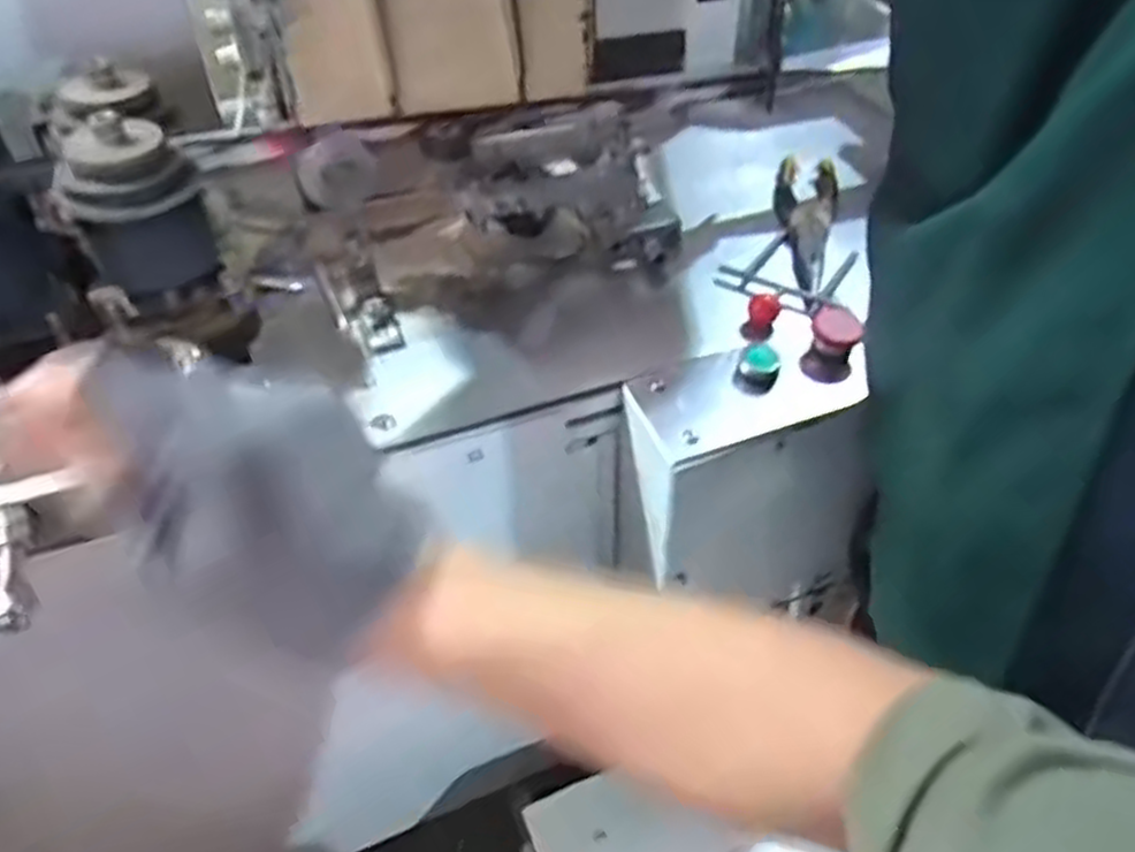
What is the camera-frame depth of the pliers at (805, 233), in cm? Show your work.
Edge pixels: (823, 159), (810, 294)
Actual size across the view ~ 11.1 cm
Size in the image = sqrt((823 - 810)**2 + (294 - 159)**2) = 136 px
Focal length ~ 890 px
Distance = focal length * actual size / size in the image = 890 * 11.1 / 136 = 72.6 cm
